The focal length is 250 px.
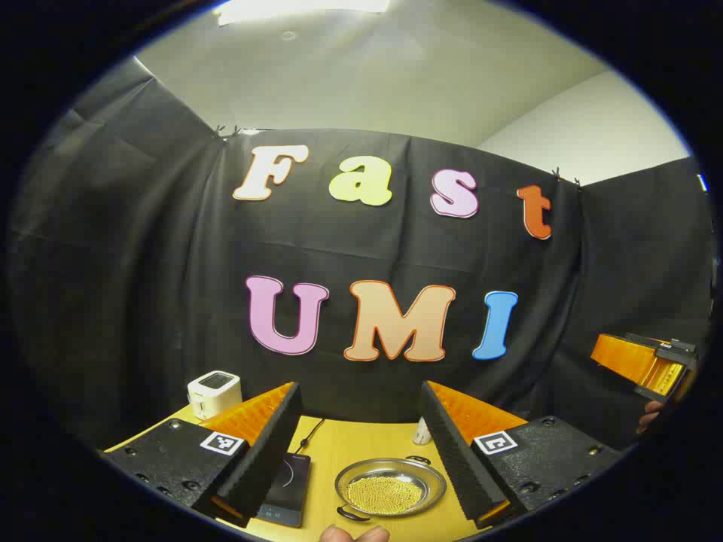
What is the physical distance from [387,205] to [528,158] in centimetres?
107.4

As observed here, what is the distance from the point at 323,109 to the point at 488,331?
1.844 m

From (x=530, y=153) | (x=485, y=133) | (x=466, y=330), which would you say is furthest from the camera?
(x=485, y=133)

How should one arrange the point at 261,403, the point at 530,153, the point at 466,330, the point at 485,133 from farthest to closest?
the point at 485,133
the point at 530,153
the point at 466,330
the point at 261,403

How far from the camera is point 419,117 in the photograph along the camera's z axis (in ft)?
5.196

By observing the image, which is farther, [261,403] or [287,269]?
[287,269]

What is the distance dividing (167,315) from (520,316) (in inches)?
53.83

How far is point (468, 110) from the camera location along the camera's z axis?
4.631ft

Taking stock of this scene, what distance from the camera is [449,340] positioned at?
0.749m

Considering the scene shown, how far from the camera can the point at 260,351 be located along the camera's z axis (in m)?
0.764

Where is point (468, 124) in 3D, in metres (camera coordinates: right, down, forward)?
(0.942, -1.472, 1.594)

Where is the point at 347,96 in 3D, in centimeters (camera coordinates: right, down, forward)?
(-10.2, -144.2, 131.1)

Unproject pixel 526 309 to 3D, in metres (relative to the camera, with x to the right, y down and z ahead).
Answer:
(0.626, 0.161, 0.751)

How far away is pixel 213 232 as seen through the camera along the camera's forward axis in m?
0.800

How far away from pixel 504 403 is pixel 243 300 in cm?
114.5

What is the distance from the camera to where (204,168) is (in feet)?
2.669

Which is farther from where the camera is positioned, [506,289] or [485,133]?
[485,133]

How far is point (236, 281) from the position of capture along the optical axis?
78.1 centimetres

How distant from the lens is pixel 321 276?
769 millimetres

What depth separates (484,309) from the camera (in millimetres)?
750

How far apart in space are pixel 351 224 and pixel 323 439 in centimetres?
83.0

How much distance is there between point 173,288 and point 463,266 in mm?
1097

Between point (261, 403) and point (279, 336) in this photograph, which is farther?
point (279, 336)
